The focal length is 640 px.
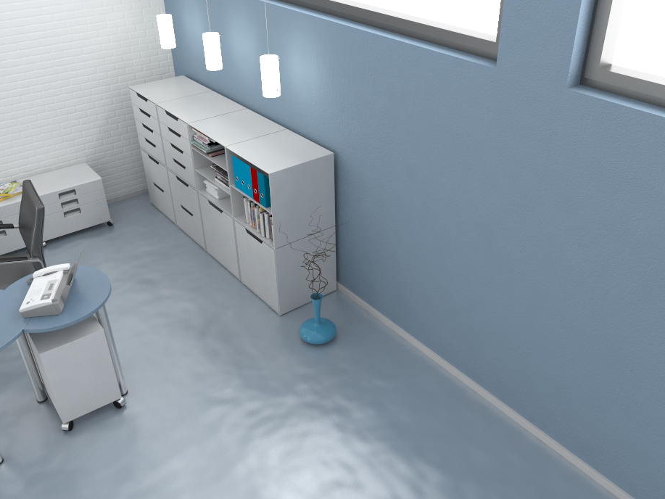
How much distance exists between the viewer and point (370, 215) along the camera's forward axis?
171 inches

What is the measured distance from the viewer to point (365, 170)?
4.22 metres

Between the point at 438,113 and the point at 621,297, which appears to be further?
the point at 438,113

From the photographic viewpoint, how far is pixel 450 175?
11.8 ft

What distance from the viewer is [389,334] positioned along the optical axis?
4.52 meters

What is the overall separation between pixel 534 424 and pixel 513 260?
103cm

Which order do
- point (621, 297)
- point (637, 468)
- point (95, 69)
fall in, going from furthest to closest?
point (95, 69) > point (637, 468) > point (621, 297)

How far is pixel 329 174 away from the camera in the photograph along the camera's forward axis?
4439 mm

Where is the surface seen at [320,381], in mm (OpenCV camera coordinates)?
(-74, 851, 4132)

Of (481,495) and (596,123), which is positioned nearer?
(596,123)

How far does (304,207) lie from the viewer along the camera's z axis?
14.5 ft

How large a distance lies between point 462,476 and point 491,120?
1.91 m

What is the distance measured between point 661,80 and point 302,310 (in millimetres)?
2917

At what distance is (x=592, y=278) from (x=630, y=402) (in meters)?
0.64

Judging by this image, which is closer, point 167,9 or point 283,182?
point 283,182

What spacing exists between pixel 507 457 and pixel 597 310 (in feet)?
3.45

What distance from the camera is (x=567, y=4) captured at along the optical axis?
8.77 feet

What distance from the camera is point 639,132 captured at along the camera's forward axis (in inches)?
102

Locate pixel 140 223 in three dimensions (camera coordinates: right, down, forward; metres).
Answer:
(-1.76, -0.24, 5.94)

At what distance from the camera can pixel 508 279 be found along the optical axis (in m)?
3.49

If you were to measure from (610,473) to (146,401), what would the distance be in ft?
8.91

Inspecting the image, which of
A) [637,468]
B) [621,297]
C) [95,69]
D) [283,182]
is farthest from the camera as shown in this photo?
[95,69]

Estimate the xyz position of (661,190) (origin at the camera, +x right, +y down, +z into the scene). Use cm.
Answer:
(135, -24, 261)
